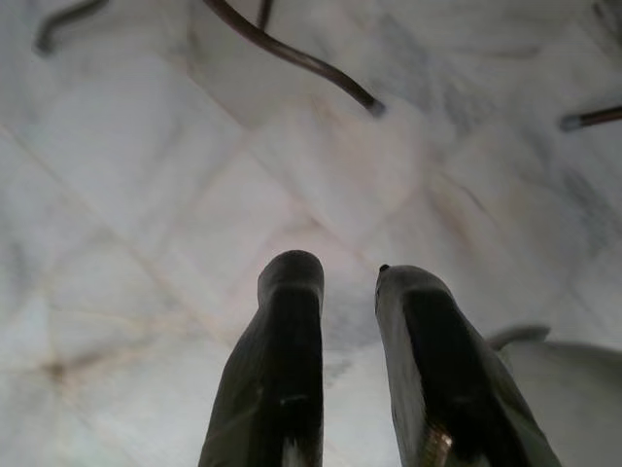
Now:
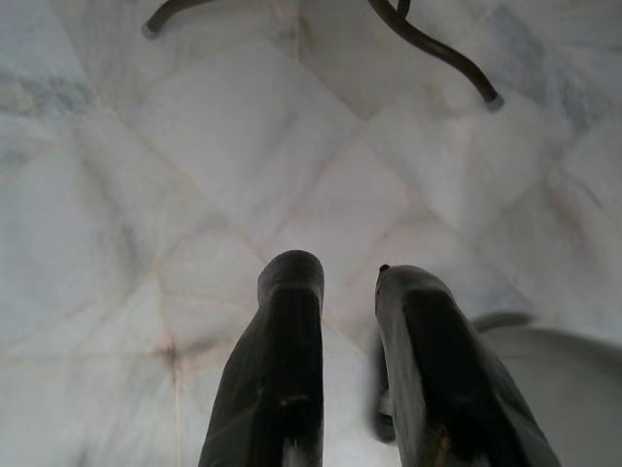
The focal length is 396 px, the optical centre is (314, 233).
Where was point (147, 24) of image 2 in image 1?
[35, 43]
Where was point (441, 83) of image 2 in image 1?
[326, 92]
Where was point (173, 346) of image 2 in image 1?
[58, 362]
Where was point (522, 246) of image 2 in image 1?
[404, 251]
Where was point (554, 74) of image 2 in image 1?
[440, 80]
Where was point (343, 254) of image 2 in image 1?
[226, 264]
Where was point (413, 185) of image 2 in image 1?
[296, 194]
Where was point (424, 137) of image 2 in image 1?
[307, 146]
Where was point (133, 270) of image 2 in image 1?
[21, 287]
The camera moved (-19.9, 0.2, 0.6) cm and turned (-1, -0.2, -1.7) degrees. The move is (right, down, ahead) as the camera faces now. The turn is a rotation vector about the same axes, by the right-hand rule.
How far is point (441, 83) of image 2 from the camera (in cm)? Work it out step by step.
Match in image 1: (326, 92)
Lens distortion: small
With the camera's turn undone = (326, 92) rotated by (1, 0.2, 1.7) degrees = (332, 85)
Shift in x = 332 - 441 = -109 px
Pixels from centre = 332 - 314 = 18 px
Depth = (focal length · move right - pixels from centre · move ahead) / shift = (396 · (-19.9) - 18 · 0.6) / (-109) = (-7880.4 - 10.8) / (-109) = -7891.2 / (-109) = 72.4 cm
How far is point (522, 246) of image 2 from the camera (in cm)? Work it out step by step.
Match in image 1: (404, 251)
Lens distortion: small
With the camera's turn undone = (404, 251) rotated by (1, 0.2, 1.7) degrees = (405, 247)
Shift in x = 405 - 522 = -117 px
Pixels from centre = 405 - 314 = 91 px
Depth = (focal length · move right - pixels from centre · move ahead) / shift = (396 · (-19.9) - 91 · 0.6) / (-117) = (-7880.4 - 54.6) / (-117) = -7935 / (-117) = 67.8 cm
